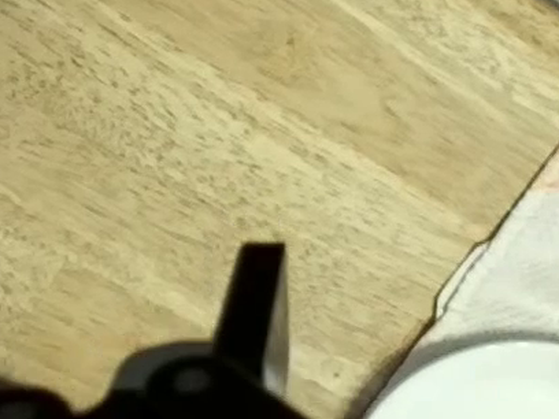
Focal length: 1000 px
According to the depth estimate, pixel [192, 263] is 51.5 cm from the camera.
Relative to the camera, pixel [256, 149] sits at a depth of 48.4 cm.
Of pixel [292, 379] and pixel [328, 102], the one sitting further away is pixel [292, 379].
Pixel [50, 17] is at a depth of 45.1 cm.
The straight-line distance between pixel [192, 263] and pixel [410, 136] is 12.8 cm.
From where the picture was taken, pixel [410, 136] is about 48.0 cm away.
